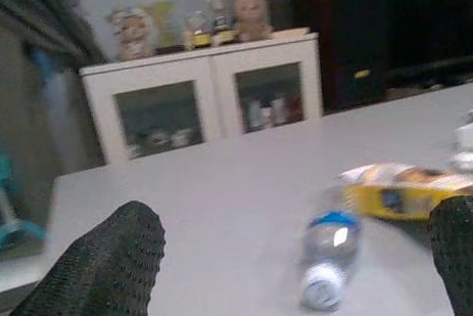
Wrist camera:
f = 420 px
1. How wide must the gripper open to fit around the white cap? Use mm.
29mm
